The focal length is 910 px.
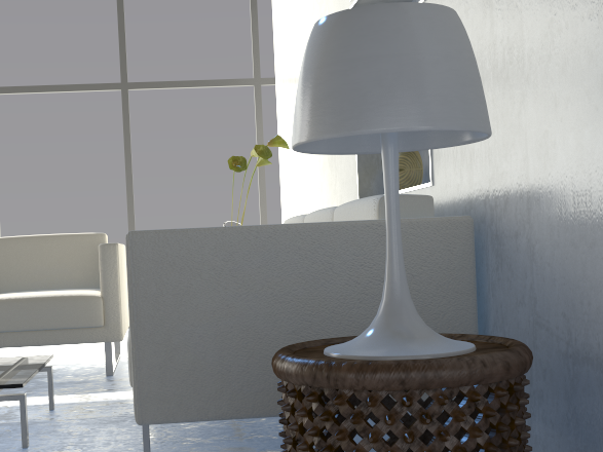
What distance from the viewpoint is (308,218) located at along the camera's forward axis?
3.16 meters

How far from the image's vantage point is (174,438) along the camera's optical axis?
2592 millimetres

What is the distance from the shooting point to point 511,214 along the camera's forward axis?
200cm

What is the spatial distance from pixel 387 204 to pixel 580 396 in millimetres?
504

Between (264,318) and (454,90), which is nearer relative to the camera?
(454,90)

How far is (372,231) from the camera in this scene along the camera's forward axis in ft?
6.90

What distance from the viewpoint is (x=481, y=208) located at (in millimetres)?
2173

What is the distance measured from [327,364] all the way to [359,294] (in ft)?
2.14

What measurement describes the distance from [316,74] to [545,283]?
0.65 meters

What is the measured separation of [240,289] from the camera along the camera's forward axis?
6.73 ft

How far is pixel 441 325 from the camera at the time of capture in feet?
6.96

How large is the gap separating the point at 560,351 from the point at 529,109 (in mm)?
488

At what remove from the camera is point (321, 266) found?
2083mm

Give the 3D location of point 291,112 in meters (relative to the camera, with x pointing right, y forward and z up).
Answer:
(-0.06, 5.07, 0.62)

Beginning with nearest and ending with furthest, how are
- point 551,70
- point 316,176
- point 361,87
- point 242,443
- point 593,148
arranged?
point 361,87
point 593,148
point 551,70
point 242,443
point 316,176

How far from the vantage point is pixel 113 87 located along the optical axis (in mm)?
6507

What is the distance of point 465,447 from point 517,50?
887mm

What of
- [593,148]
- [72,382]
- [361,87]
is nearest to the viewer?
[361,87]

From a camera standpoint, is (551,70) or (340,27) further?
(551,70)

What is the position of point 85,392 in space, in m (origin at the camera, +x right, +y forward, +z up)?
(-0.85, 3.51, -0.66)

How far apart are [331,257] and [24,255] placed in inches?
111

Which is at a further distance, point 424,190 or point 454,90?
point 424,190

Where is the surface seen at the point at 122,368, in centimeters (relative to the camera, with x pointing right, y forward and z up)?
(-84, 423, -67)
